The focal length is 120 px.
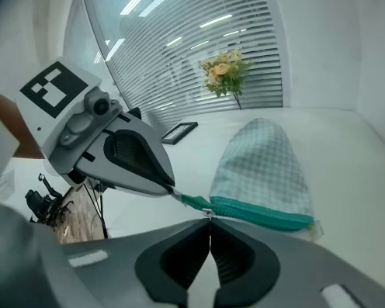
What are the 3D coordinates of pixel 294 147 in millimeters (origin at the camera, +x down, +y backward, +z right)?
(-19, -209, 232)

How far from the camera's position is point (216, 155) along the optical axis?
29.5 centimetres

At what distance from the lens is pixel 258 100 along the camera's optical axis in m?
0.440

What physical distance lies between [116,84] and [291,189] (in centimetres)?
126.2

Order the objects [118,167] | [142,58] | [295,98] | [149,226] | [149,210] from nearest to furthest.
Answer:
[118,167] < [149,226] < [149,210] < [295,98] < [142,58]

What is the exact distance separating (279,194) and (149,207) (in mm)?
250

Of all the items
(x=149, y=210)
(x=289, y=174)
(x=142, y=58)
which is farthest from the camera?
(x=142, y=58)

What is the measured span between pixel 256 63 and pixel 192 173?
1.571 feet

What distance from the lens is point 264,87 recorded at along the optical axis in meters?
0.397

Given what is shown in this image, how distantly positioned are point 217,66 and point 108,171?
1.321 feet

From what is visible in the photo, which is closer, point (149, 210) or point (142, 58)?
point (149, 210)

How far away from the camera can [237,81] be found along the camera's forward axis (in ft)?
1.233

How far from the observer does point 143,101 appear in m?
0.851

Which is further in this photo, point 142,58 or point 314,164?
point 142,58

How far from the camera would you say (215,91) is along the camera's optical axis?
426mm

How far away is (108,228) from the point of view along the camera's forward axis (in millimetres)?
232

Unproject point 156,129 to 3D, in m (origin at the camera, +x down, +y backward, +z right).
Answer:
(-0.206, -1.000, -0.312)

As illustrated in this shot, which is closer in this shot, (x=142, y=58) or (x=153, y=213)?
(x=153, y=213)

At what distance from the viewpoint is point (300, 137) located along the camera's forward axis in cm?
22.2

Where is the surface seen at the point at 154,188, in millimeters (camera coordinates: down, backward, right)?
(35, -120, -41)

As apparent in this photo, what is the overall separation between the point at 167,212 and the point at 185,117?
0.600 metres

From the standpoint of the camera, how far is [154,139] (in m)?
0.151

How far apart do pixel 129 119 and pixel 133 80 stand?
2.855ft
